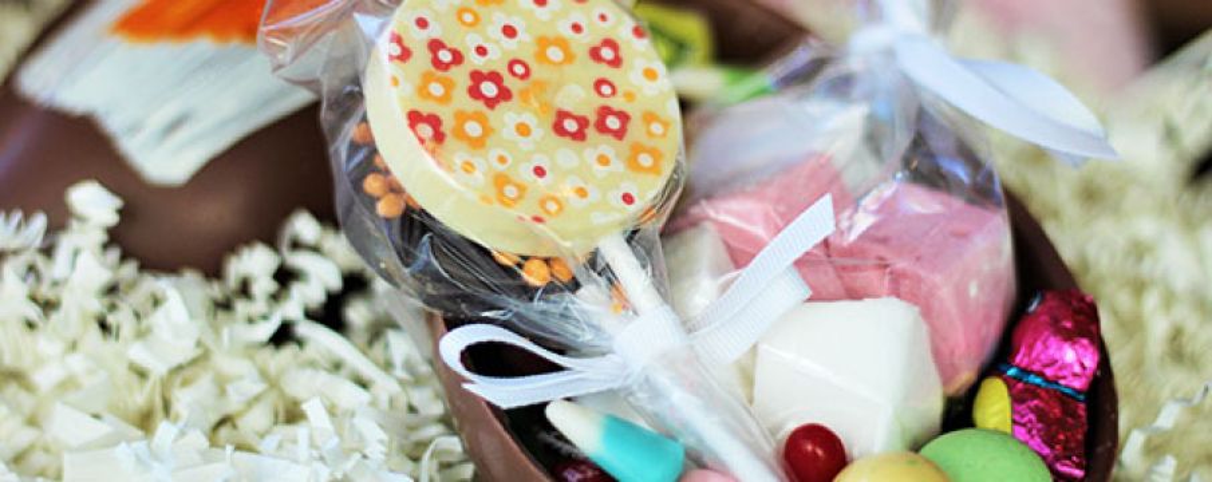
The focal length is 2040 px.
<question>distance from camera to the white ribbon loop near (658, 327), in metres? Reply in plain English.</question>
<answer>Roughly 0.324 meters from the viewpoint.</answer>
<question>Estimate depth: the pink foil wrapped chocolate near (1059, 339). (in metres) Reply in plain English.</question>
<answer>Around 0.336 meters.</answer>
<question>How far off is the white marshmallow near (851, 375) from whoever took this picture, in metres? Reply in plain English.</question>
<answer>Estimated at 0.325 meters.</answer>
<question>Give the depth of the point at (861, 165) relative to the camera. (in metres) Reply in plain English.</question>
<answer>Roughly 0.370 meters.</answer>
